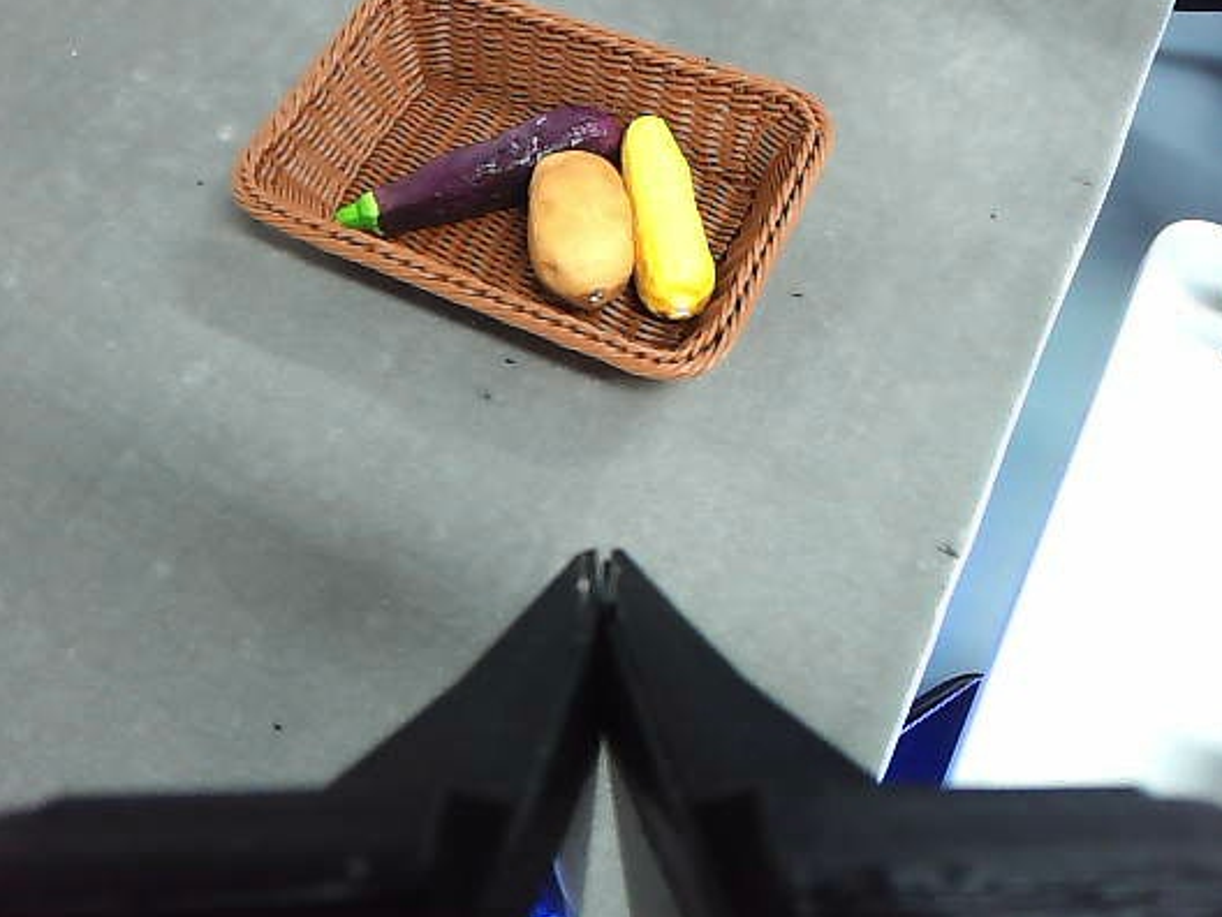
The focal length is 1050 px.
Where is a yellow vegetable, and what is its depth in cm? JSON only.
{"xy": [672, 265], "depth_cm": 54.5}
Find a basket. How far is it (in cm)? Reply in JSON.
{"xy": [440, 63], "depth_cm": 66.8}
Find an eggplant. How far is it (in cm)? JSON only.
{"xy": [477, 179], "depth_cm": 58.5}
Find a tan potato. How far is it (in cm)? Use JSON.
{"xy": [579, 221], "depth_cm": 54.4}
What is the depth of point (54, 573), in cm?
53.8
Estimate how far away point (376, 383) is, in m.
0.576
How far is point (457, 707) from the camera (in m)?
0.090
